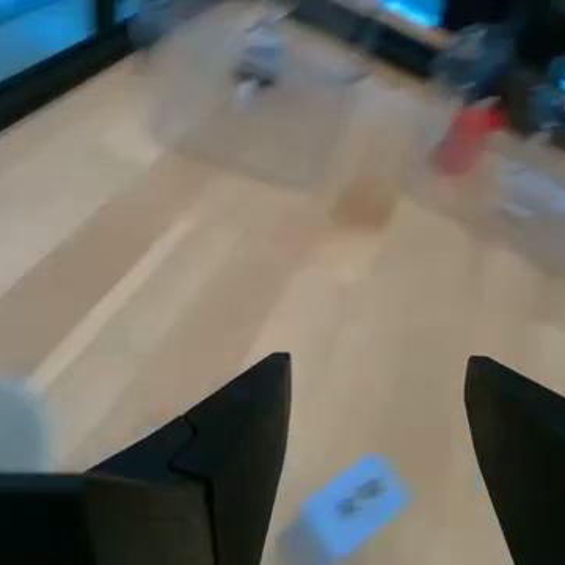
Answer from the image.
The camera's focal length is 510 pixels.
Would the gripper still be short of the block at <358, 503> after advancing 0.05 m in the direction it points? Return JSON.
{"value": true}
